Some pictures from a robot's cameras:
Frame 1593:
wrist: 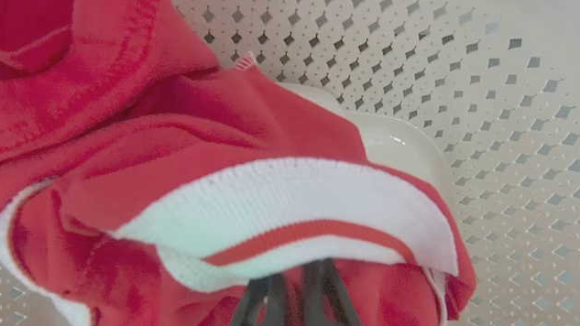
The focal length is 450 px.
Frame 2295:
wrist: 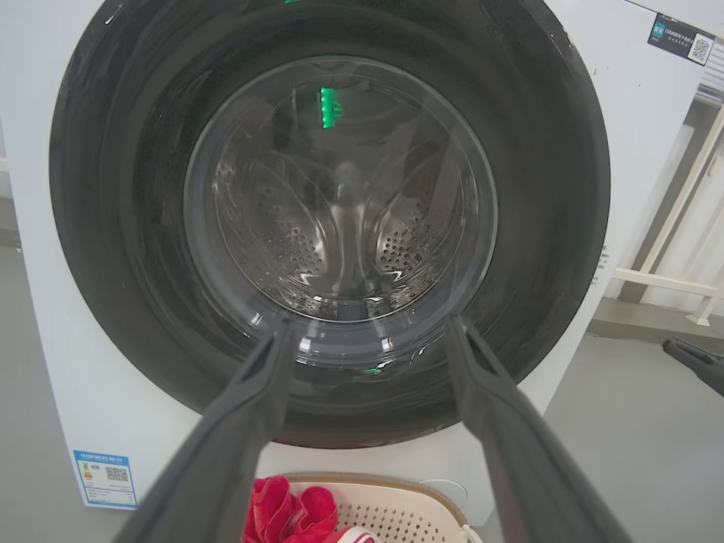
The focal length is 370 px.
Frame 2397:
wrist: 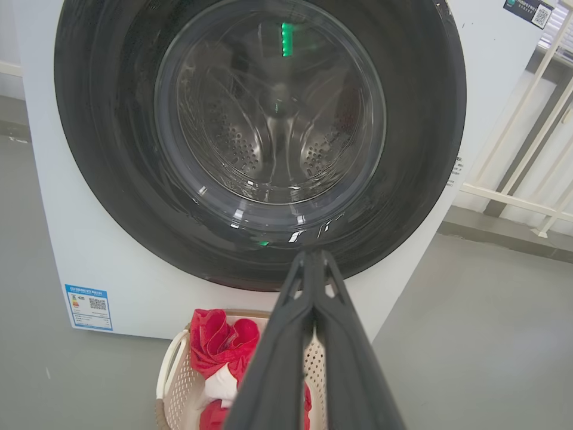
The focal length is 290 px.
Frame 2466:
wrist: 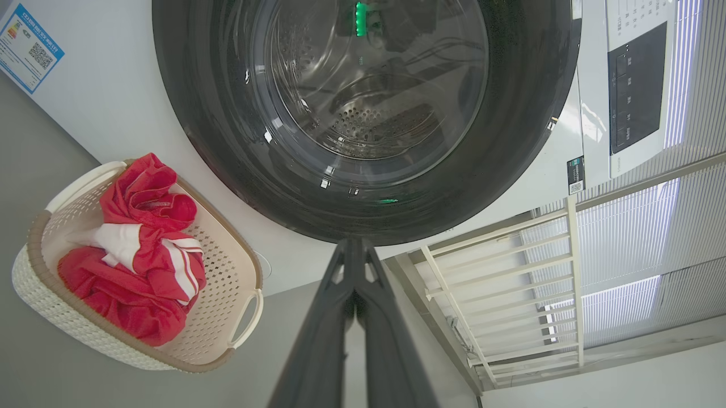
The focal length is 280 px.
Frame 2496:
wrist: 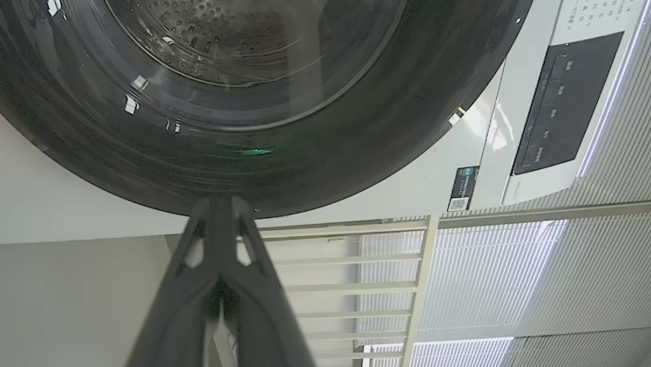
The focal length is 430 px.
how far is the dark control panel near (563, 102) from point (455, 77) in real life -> around 15.3 centimeters
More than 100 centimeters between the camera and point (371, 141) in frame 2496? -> no
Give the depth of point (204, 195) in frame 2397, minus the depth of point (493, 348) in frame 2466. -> -178.6 centimeters
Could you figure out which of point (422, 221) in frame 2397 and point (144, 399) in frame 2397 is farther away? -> point (144, 399) in frame 2397
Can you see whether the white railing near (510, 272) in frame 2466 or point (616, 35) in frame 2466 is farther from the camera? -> the white railing near (510, 272) in frame 2466
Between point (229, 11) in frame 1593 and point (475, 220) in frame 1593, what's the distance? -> around 16.9 centimeters
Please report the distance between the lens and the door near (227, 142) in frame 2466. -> around 39.4 centimeters
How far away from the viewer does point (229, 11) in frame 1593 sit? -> around 21.3 centimeters
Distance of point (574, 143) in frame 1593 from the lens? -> around 19.4 centimeters
